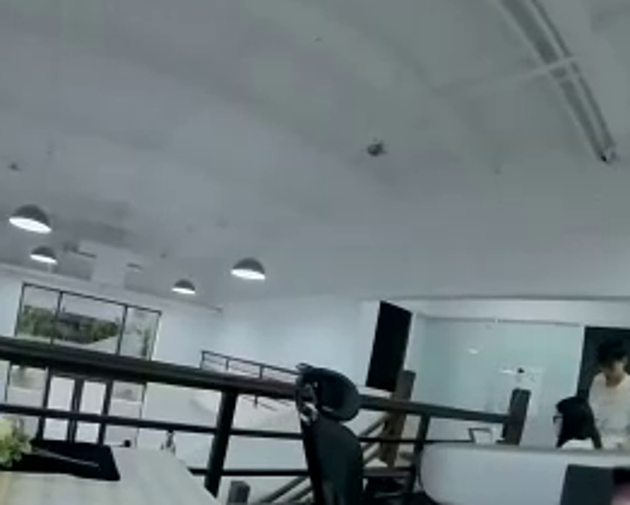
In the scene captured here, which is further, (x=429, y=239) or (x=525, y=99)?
(x=429, y=239)

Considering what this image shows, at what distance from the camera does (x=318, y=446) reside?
114.5cm

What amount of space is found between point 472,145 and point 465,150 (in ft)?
0.357

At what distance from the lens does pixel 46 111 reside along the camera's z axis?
3500mm

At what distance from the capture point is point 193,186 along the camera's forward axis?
513.8 cm

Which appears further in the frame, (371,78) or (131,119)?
(131,119)

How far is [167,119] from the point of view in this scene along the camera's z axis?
3878 mm

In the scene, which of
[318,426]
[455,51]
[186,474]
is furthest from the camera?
[455,51]

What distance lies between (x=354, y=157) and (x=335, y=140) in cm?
36.2

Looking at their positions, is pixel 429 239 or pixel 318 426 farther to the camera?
pixel 429 239

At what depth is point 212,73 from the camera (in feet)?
10.981

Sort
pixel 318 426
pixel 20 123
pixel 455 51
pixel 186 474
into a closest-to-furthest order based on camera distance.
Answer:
pixel 186 474, pixel 318 426, pixel 455 51, pixel 20 123

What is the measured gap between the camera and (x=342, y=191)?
5078 mm

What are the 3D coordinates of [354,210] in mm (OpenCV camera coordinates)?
(572, -609, 5513)

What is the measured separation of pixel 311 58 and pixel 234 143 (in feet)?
4.938

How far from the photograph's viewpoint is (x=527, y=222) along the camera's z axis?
3.849 m

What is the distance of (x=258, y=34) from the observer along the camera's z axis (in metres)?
2.954

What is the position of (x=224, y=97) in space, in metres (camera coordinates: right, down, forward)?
(-0.837, -1.588, 3.634)

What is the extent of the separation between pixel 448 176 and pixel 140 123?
360.6 cm

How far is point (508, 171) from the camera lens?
13.575 ft

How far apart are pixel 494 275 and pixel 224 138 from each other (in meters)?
3.297

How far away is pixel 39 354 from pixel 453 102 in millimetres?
3701

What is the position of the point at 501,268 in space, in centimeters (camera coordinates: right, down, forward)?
(197.7, 9.9, 390.4)
